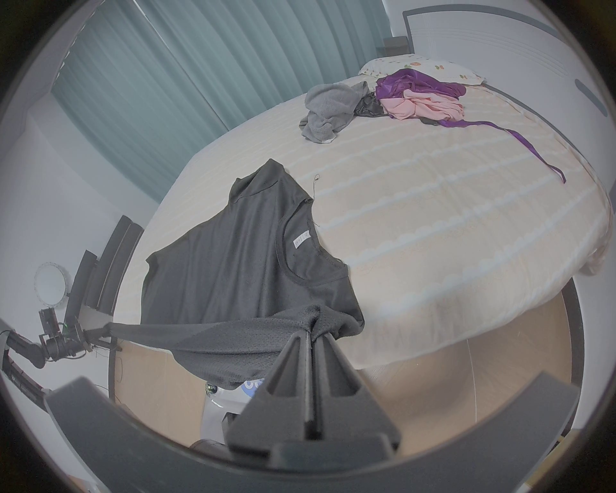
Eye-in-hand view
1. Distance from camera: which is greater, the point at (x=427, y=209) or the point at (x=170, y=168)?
The point at (x=170, y=168)
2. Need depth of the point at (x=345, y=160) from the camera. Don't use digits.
Thirty-four centimetres
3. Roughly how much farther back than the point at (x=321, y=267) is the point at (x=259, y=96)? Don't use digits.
Eighty-eight centimetres
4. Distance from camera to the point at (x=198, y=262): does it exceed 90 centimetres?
No
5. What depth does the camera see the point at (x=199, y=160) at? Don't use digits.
Ninety-eight centimetres
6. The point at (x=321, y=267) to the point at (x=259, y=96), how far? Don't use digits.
One hundred sixty-seven centimetres
